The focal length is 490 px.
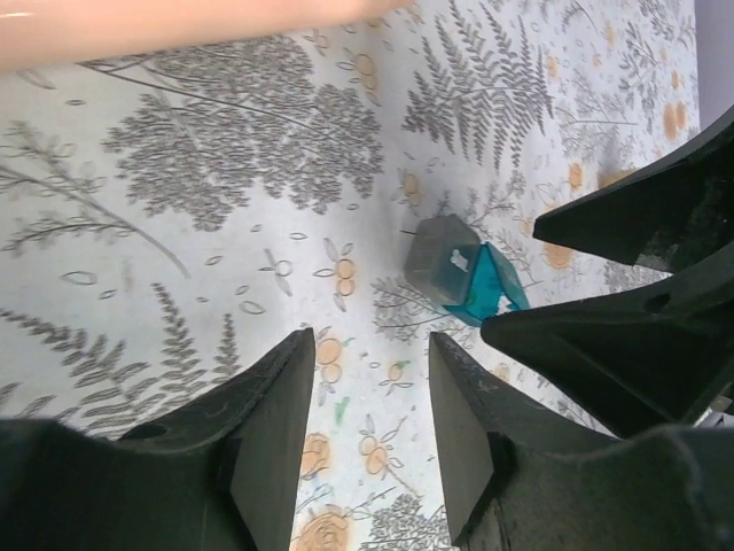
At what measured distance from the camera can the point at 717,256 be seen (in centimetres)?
13.4

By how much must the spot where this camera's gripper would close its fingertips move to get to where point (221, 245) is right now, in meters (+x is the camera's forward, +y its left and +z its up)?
(0.033, 0.054, 0.031)

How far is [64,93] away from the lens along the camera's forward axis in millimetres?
150

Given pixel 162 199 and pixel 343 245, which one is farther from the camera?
pixel 343 245

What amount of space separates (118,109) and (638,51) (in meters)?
0.476

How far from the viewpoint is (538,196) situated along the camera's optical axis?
33.2cm

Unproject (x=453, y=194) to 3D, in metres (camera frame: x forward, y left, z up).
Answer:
(0.271, -0.048, 0.044)

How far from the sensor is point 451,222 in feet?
0.848

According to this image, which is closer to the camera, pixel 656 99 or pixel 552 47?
pixel 552 47

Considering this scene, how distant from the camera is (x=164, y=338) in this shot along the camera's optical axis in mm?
168

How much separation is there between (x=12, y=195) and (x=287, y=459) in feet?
0.364

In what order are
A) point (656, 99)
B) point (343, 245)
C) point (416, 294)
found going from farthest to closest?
1. point (656, 99)
2. point (416, 294)
3. point (343, 245)

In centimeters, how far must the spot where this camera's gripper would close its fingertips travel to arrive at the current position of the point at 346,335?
7.2

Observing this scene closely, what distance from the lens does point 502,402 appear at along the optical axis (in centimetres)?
9.0

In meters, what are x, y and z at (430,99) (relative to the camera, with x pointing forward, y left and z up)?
(0.260, -0.034, 0.093)

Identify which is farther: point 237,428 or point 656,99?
point 656,99

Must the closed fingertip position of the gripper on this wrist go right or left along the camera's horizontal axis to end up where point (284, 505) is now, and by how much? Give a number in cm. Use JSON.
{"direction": "left", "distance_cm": 1.7}

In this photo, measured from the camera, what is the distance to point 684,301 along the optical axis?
137 millimetres

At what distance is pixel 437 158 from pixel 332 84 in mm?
73

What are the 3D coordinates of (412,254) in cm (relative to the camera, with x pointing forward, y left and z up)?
(24.9, -2.3, 1.1)

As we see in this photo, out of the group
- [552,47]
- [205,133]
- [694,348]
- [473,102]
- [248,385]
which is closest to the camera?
[248,385]

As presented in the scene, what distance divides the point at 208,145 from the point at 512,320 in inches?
5.18

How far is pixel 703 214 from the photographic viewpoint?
0.687 feet

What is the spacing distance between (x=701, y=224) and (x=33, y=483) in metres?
0.250

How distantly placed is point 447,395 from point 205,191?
0.120 metres

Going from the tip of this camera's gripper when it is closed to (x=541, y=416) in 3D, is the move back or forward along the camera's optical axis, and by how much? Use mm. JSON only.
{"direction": "back", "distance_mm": 65}

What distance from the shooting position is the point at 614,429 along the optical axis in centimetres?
18.2
